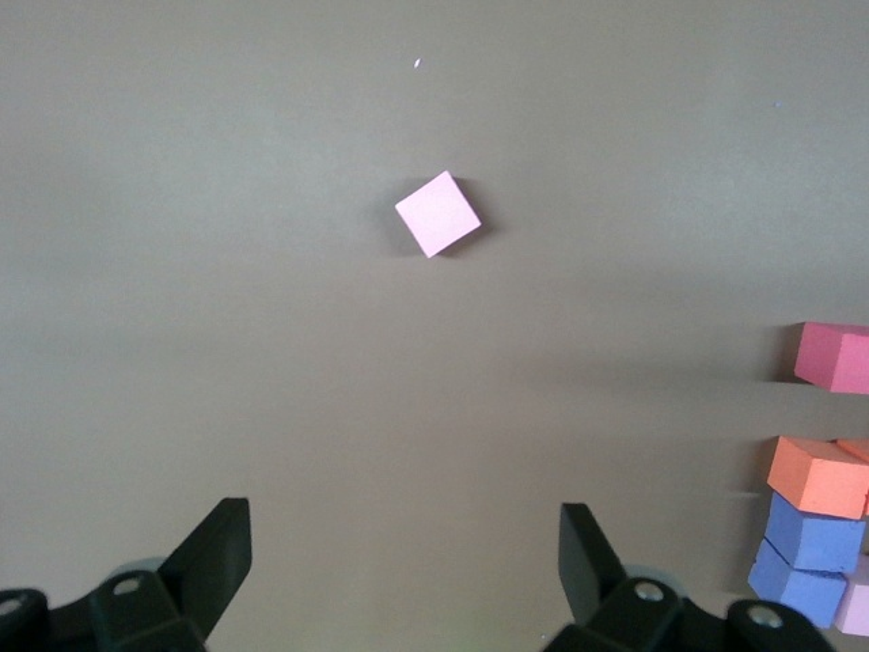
How wide is the pink block @ <439, 216> where the fingers would close on it, in mm? Format: JSON Answer: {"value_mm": 58}
Distance of the orange block @ <819, 476> relative to the pink block @ <439, 216>, in mm? Format: JSON Answer: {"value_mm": 465}
distance from camera to the pink block @ <439, 216>, in mm? Format: JSON Answer: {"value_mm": 501}
